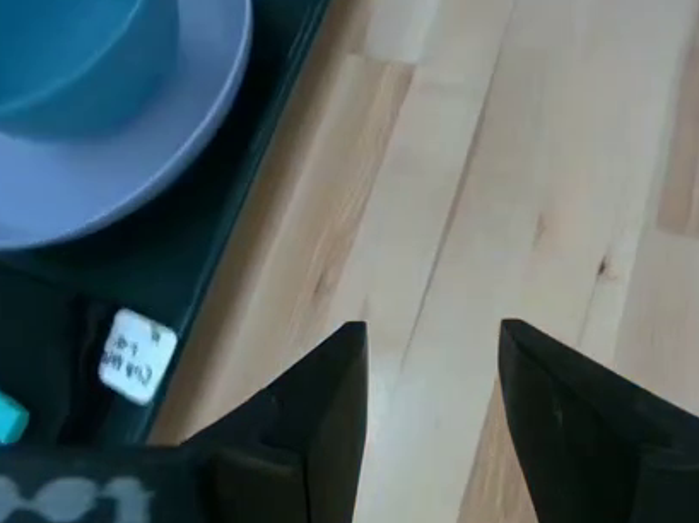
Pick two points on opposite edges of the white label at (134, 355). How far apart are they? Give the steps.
Physical size ~ 3.9 cm
Edges: (118, 391), (150, 320)
Apparent size = sqrt((150 - 118)**2 + (391 - 320)**2) = 78 px
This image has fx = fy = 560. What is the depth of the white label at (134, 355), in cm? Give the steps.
Depth = focal length * physical size / apparent size = 560 * 3.9 / 78 = 28.0 cm
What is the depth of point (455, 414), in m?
0.255
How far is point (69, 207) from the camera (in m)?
0.326
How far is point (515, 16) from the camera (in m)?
0.325
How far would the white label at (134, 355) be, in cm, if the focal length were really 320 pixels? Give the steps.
Depth = focal length * physical size / apparent size = 320 * 3.9 / 78 = 16.0 cm
